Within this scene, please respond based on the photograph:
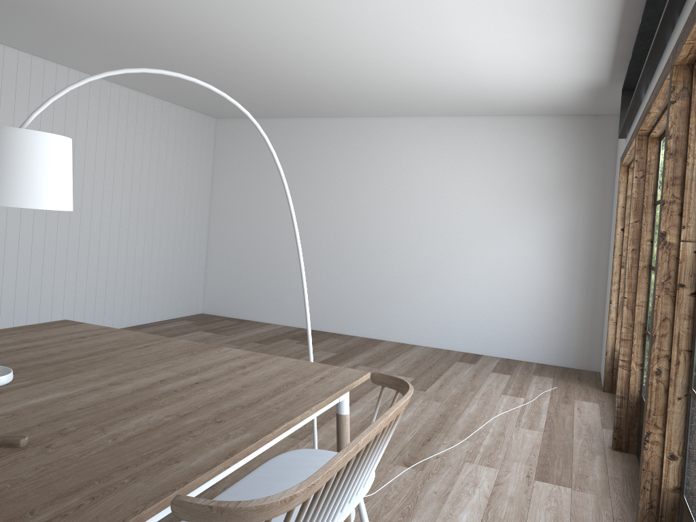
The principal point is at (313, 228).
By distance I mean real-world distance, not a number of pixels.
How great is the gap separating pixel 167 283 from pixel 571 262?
500cm

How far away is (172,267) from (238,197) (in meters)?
1.37

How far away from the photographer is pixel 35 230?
19.6 feet

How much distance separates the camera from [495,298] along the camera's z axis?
7.09 m

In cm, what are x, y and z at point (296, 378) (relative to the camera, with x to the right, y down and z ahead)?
(-7, 63, 253)

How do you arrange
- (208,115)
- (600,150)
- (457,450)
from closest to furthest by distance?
1. (457,450)
2. (600,150)
3. (208,115)

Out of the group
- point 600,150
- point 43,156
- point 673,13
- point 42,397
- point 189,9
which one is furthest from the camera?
point 600,150

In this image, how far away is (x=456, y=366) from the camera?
21.1 ft

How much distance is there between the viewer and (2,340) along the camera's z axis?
9.31 feet

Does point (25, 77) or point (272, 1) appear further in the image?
point (25, 77)

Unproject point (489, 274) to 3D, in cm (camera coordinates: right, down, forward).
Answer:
(209, 54, 713)

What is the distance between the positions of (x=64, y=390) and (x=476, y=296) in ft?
19.0

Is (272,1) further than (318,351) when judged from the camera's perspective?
No

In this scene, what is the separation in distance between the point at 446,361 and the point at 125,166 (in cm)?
432

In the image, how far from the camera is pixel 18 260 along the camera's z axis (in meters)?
5.82

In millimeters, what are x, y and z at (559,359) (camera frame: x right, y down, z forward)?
(2784, 1475, 6793)

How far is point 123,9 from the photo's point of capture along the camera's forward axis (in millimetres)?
4319

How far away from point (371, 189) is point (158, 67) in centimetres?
311

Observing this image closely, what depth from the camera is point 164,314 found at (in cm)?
794

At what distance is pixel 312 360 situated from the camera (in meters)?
2.96

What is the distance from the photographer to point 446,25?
164 inches

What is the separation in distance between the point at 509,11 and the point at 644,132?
1217 millimetres

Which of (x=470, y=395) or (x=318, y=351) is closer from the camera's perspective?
(x=470, y=395)
